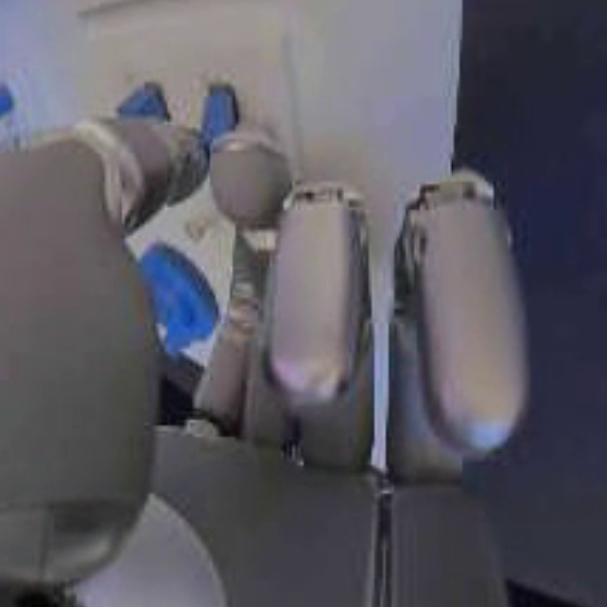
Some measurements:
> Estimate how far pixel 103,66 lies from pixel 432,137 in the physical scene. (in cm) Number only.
14.3
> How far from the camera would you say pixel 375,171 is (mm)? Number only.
129
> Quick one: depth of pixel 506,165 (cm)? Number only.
11.1
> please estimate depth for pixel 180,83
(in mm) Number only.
133
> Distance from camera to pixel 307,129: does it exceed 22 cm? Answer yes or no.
no
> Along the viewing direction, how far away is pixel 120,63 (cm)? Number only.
14.1
